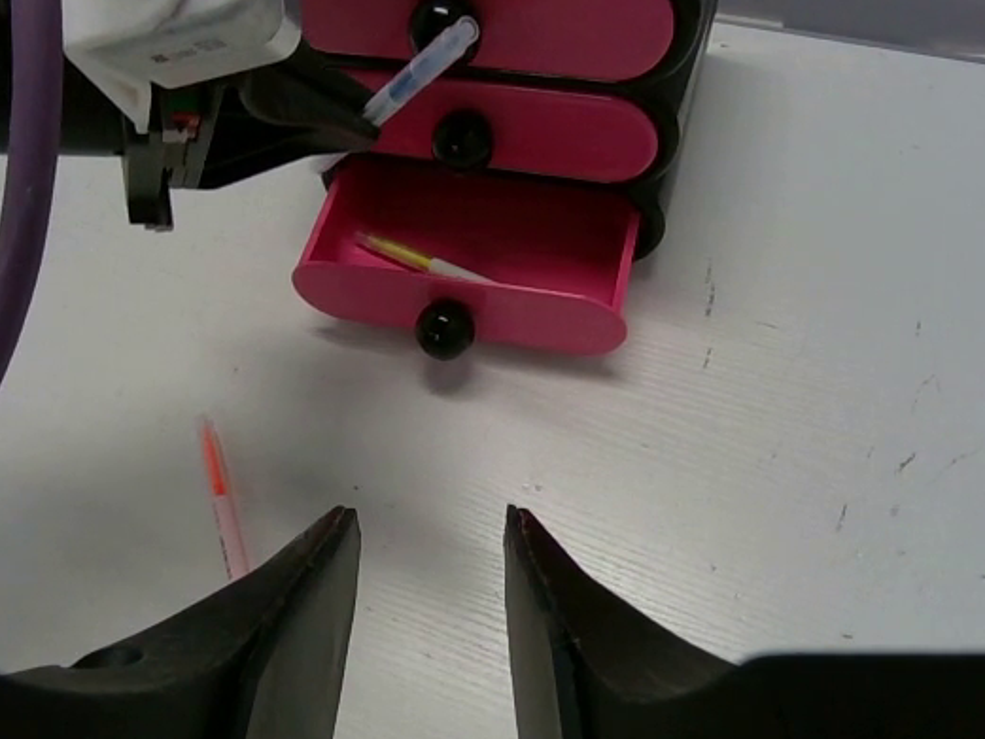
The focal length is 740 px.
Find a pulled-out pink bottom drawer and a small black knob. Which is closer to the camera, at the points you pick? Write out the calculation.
Pulled-out pink bottom drawer: pixel (551, 242), depth ≈ 42.0 cm
Small black knob: pixel (447, 320), depth ≈ 37.0 cm
Compare the depths: 37.0 < 42.0
Answer: small black knob
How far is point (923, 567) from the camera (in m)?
0.331
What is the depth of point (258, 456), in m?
0.401
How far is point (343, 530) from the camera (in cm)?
13.1
